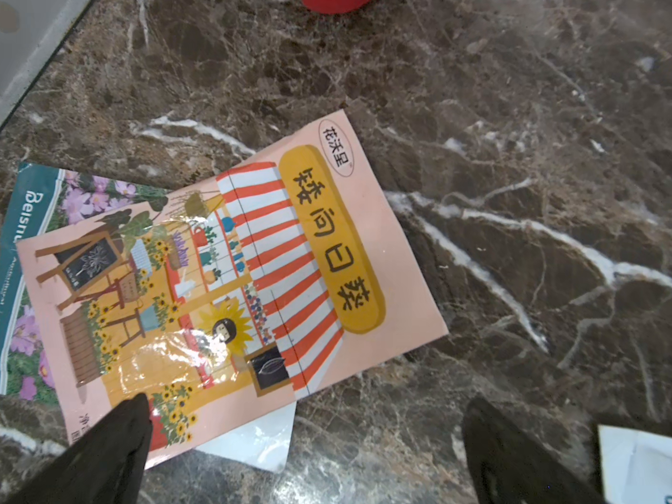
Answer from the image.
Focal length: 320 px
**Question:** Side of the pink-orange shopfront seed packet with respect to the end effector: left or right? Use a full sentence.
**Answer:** The pink-orange shopfront seed packet is positioned to the gripper's left.

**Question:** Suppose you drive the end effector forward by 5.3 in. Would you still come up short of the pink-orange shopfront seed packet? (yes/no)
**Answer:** No.

